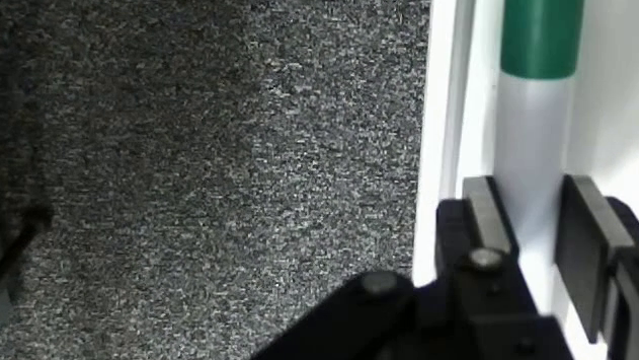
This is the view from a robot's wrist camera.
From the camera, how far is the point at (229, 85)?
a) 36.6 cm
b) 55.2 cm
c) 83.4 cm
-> c)
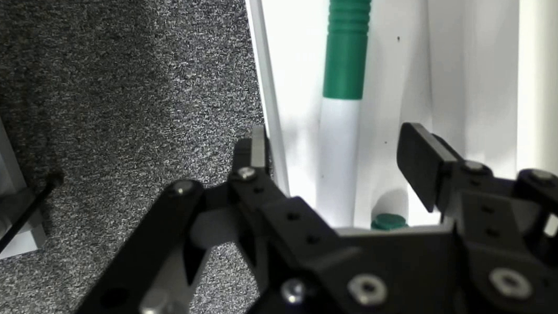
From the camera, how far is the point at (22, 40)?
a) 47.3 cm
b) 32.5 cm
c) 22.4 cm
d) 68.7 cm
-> d)
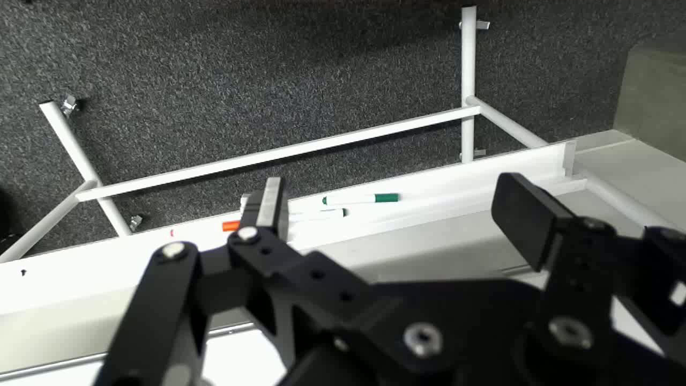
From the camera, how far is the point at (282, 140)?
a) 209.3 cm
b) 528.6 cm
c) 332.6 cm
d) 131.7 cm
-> d)
